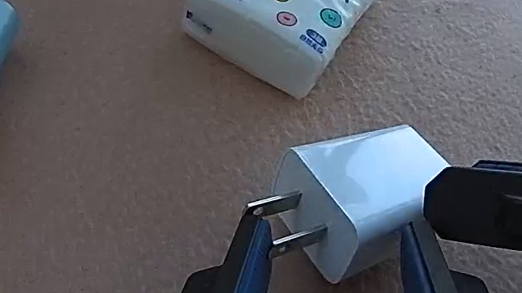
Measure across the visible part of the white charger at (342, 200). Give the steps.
Physical size ≈ 4.4 cm
Endpoints: (309, 258), (386, 128)
Apparent size = √((386 - 309)² + (258 - 128)²) = 151 px
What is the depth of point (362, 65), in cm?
19.6
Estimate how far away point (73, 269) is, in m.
0.123
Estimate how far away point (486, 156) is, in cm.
18.9
